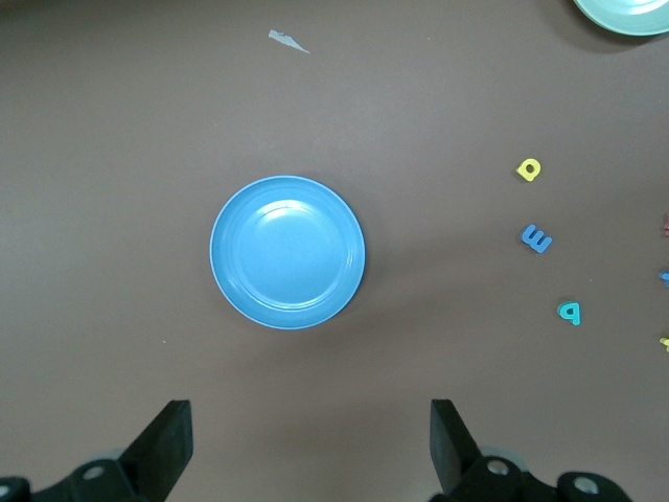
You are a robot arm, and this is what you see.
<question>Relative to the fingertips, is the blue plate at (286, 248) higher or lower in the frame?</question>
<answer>higher</answer>
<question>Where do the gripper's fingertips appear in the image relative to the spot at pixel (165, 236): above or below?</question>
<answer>below</answer>
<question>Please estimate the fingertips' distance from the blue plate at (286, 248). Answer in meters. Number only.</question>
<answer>0.377</answer>
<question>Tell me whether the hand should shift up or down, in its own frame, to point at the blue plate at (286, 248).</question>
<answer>up</answer>
